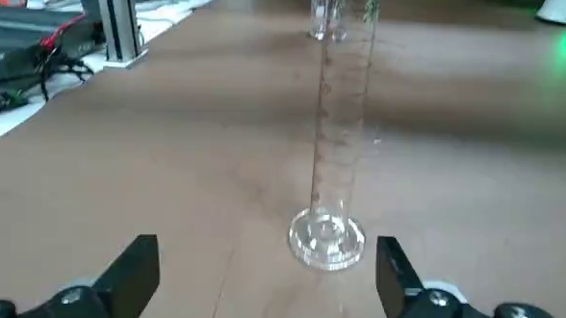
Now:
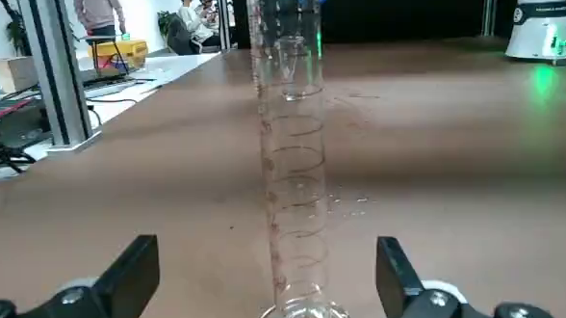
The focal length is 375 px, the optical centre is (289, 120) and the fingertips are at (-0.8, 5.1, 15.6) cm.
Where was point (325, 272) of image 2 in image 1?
[350, 193]
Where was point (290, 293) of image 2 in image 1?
[320, 204]
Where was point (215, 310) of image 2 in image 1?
[260, 209]
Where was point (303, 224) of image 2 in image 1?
[342, 157]
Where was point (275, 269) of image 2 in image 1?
[314, 186]
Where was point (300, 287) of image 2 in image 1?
[328, 201]
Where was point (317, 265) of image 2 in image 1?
[344, 188]
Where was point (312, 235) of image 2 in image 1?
[346, 166]
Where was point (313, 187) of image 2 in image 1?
[353, 132]
